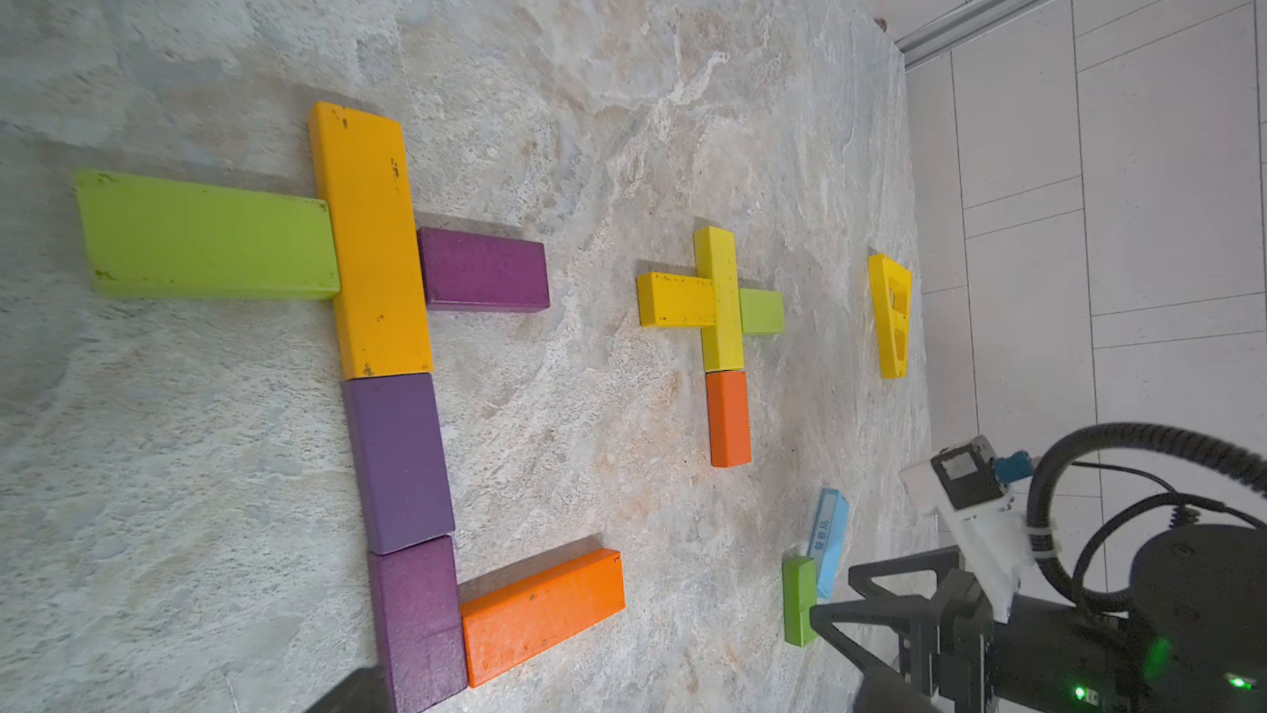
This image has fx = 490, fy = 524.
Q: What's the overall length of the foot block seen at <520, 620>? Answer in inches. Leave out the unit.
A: 3.2
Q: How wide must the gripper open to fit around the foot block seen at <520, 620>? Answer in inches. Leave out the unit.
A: 1.3
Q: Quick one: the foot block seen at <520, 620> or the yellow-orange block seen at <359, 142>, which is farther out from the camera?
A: foot block
